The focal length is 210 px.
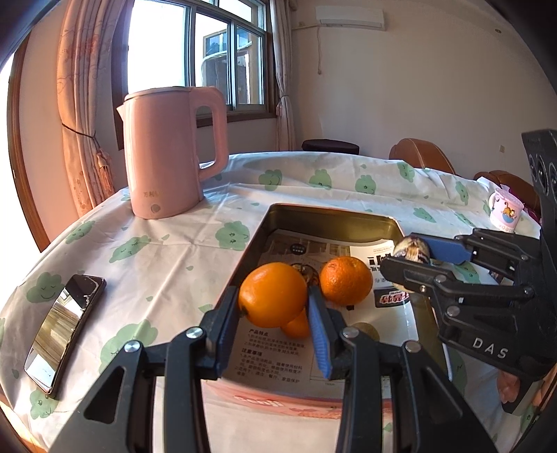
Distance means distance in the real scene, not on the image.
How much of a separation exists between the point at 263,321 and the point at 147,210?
302 mm

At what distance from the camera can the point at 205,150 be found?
1315mm

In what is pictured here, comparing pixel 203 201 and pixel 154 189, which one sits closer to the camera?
pixel 154 189

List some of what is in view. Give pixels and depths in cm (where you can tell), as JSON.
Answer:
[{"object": "kettle", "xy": [167, 153], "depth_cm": 28.3}, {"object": "tin tray", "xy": [265, 223], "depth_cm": 22.0}, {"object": "phone", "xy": [64, 328]}]

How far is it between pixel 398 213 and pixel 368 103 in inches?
90.20

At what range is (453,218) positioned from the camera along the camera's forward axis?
316 millimetres

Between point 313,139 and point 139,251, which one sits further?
point 313,139

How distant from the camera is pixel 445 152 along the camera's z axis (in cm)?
170.2

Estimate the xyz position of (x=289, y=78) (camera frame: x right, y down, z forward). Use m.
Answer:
(0.183, -1.733, 1.824)

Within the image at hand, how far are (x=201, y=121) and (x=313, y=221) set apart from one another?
51.54 inches

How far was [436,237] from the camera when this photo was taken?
0.129 m

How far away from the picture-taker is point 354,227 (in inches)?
9.35

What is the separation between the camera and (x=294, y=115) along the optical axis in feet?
7.263

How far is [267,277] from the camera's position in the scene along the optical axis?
0.108 meters

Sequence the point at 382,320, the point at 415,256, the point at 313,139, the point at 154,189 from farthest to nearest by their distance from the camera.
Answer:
1. the point at 313,139
2. the point at 154,189
3. the point at 382,320
4. the point at 415,256

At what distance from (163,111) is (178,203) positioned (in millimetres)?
154

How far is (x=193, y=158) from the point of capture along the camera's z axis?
1.065 ft

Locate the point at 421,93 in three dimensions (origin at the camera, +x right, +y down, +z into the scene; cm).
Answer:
(164.8, -159.7, 149.8)
